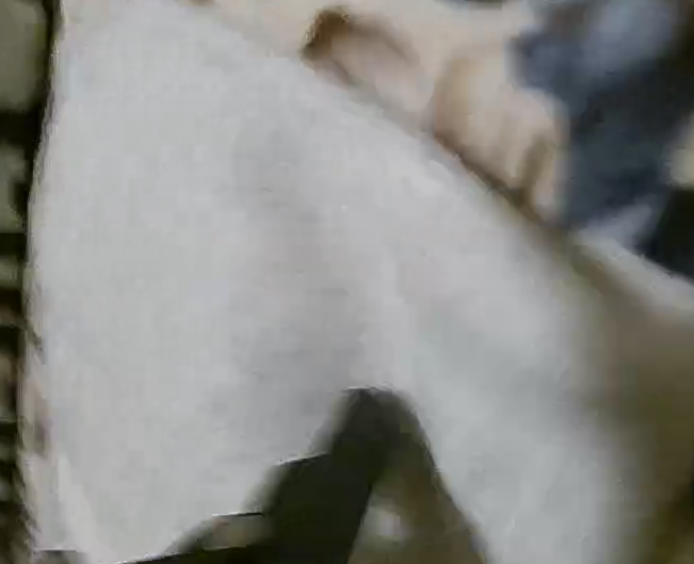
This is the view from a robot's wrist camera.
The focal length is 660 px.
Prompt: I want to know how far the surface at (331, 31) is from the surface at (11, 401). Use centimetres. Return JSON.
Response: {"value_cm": 35.4}

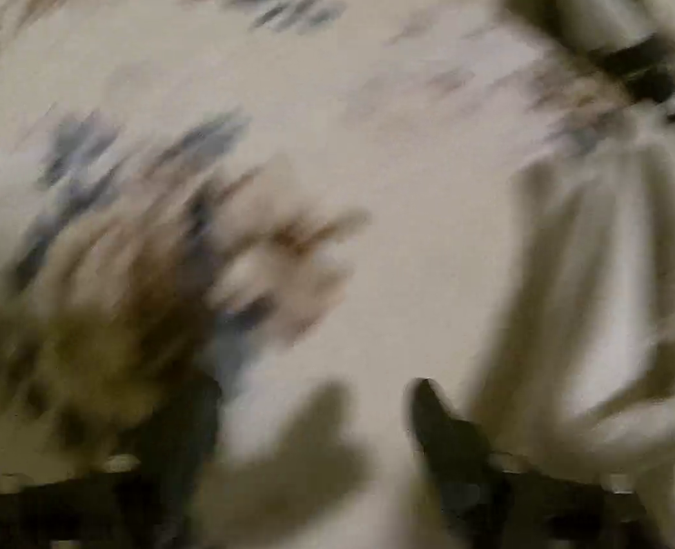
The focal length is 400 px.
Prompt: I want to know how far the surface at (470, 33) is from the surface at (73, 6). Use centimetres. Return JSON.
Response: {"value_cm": 34.7}

